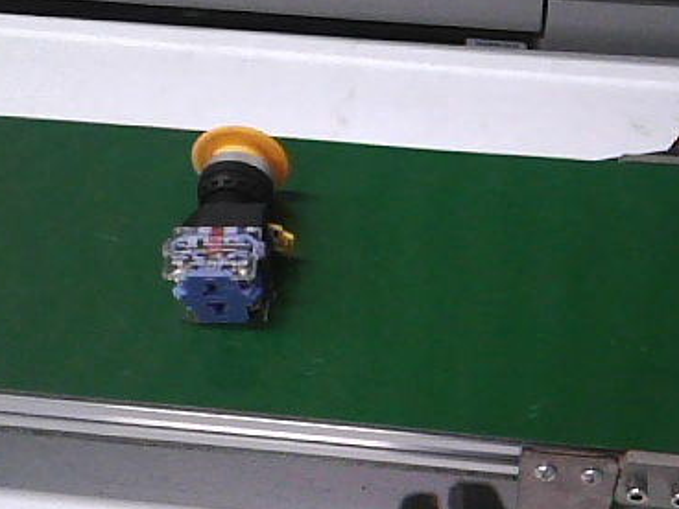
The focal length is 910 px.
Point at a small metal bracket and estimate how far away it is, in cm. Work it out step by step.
Pixel: (565, 485)
Edges: (518, 497), (612, 504)
Size in the image = √((612 − 518)² + (504 − 497)²) = 94 px
Real size ≈ 3.3 cm
Depth = focal length × real size ÷ size in the image = 910 × 3.3 ÷ 94 = 31.9 cm
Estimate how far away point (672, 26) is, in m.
0.547
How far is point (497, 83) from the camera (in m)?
0.543
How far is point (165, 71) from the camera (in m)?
0.553
